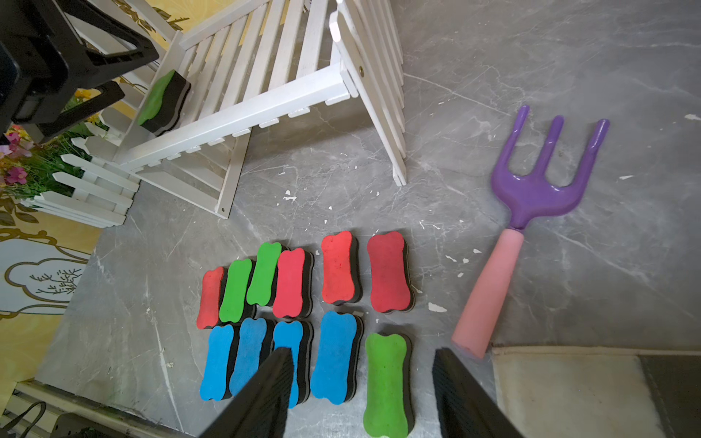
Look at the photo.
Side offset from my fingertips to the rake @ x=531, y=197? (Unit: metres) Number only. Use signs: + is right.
+0.153
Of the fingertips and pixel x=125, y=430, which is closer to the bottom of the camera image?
pixel x=125, y=430
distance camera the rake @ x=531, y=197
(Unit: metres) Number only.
0.219
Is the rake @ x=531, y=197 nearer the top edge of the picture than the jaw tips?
yes
